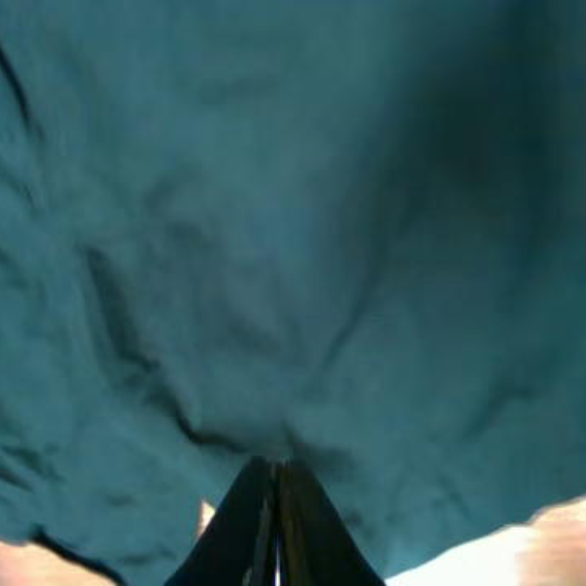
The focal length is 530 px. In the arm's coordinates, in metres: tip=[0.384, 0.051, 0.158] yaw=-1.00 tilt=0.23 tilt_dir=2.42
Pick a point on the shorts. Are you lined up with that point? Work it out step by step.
Shorts: at (246, 212)
Going straight down, the gripper lands at: (357, 196)
Offset right in the image ≈ -0.054 m
Offset up in the image ≈ -0.013 m
Image right, in the arm's axes = (cos(yaw), sin(yaw)) = (cos(-1.00), sin(-1.00)) = (0.540, -0.841)
Image up, in the arm's axes = (-sin(yaw), cos(yaw)) = (0.841, 0.540)
Move = offset right × image right + offset up × image up = -0.054 × (0.540, -0.841) + (-0.013) × (0.841, 0.540) = (-0.040, 0.038) m
Target = tip + move = (0.384, 0.051) + (-0.040, 0.038) = (0.344, 0.089) m
Distance to move = √((-0.040)² + 0.038²) = 0.055 m
Lined up (within 0.02 m)? 0.055 ≥ 0.02, so no
